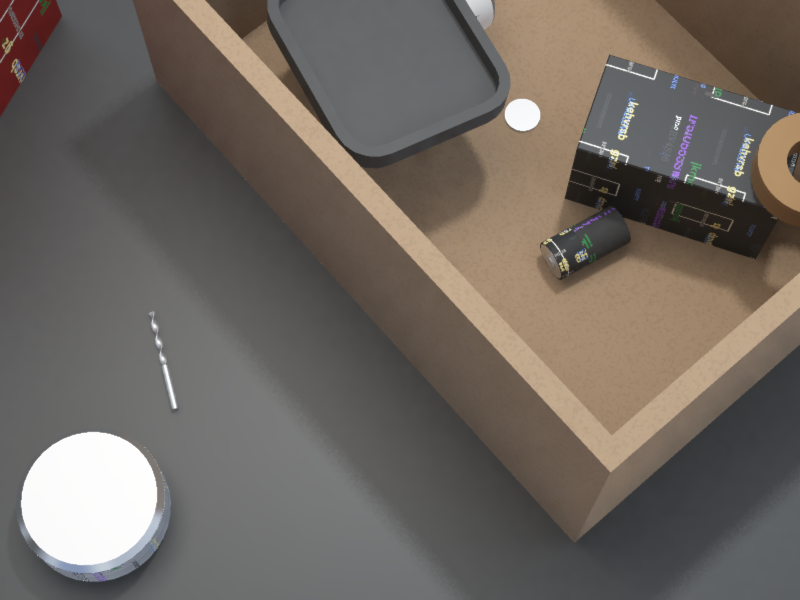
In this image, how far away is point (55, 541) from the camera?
2.971 ft

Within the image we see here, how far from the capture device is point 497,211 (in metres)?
1.011

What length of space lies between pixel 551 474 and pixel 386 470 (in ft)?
0.392

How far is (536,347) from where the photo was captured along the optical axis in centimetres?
98.0

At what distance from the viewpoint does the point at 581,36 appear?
105.4 cm

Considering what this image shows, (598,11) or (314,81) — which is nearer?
(314,81)

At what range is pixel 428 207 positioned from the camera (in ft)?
3.318

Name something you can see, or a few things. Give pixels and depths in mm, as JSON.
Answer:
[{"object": "box", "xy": [675, 156], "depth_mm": 942}]

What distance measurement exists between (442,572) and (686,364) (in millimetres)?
196

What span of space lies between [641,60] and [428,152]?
154mm

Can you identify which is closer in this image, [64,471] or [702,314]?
[64,471]

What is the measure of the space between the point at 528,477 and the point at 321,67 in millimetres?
269

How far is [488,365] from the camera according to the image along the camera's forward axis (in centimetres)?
83.6

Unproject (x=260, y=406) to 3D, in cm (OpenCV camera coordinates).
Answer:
(-8.4, 6.4, 96.9)

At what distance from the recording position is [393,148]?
3.013ft

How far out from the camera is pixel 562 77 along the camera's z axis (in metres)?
1.043

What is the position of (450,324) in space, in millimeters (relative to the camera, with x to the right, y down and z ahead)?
(27, 13, 844)
